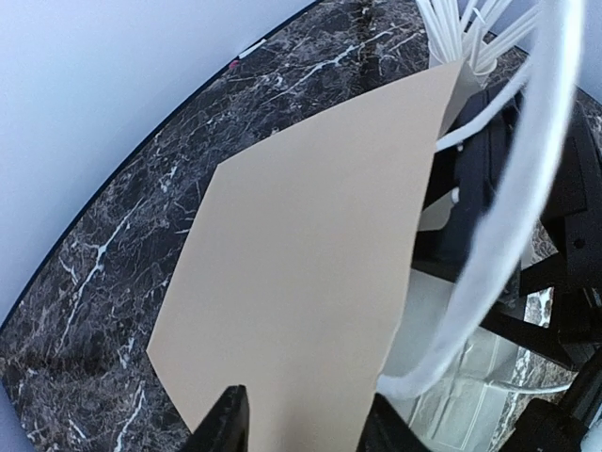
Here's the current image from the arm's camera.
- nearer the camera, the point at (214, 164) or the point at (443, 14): the point at (443, 14)
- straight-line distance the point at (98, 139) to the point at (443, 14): 50.6 cm
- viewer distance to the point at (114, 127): 44.6 cm
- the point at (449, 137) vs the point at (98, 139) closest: the point at (449, 137)
